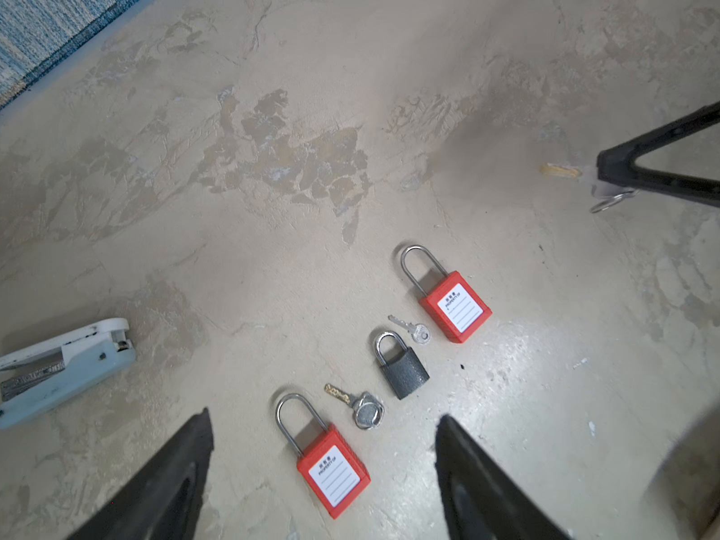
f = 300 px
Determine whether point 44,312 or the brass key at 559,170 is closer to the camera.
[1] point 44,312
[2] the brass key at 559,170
1
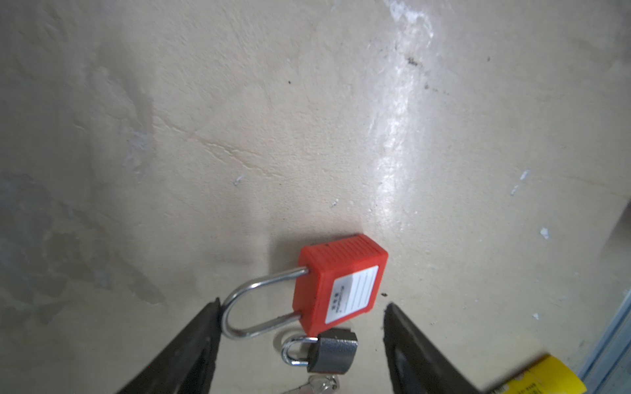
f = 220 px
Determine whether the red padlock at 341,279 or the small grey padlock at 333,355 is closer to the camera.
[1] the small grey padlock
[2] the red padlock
2
